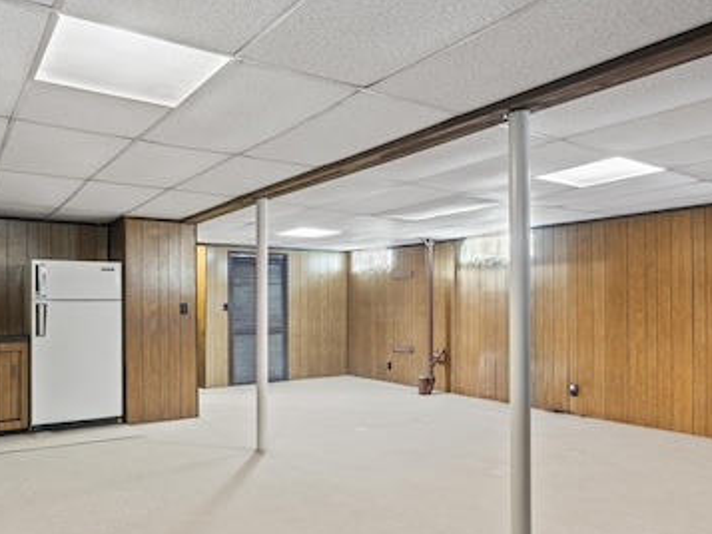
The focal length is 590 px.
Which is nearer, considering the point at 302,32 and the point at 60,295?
the point at 302,32

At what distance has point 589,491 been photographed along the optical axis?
158 inches

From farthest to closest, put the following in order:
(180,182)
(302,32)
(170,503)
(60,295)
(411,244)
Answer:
(411,244), (60,295), (180,182), (170,503), (302,32)

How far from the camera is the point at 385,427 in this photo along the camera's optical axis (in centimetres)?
596

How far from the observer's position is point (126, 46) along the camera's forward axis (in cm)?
235

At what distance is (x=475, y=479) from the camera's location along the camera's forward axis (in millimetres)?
4242

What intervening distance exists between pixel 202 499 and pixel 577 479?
8.80ft

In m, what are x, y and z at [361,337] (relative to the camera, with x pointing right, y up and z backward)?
(0.07, -1.23, -9.98)

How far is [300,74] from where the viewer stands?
2.59 meters

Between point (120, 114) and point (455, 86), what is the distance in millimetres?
1681

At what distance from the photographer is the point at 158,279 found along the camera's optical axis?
6.25 metres

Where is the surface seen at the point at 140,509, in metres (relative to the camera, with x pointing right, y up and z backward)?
(-1.33, -1.49, -3.39)

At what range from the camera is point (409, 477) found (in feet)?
13.9

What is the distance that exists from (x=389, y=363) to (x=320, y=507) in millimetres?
5904

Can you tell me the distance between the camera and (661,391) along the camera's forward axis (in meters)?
6.17

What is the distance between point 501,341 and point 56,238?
5.60 meters

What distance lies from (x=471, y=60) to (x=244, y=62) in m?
0.93

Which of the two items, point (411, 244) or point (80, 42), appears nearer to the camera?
point (80, 42)

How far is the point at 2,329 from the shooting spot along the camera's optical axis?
235 inches

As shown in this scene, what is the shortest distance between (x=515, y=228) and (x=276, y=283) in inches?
272

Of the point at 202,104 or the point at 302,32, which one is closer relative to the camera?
the point at 302,32

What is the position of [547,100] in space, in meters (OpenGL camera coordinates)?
(0.86, 0.75, -2.82)

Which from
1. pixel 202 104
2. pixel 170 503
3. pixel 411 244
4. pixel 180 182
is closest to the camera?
pixel 202 104
